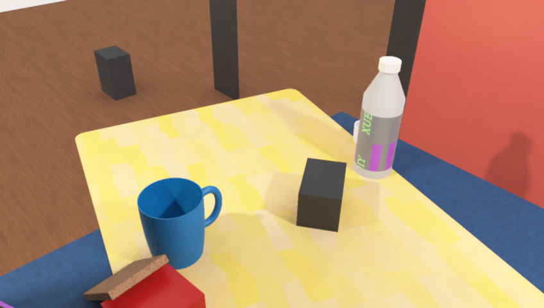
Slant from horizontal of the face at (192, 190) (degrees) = 89
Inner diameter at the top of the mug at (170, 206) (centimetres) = 7.4
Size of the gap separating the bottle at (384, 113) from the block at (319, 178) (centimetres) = 5.7
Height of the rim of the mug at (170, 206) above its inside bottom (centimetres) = 8.5
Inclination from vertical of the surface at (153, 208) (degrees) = 3
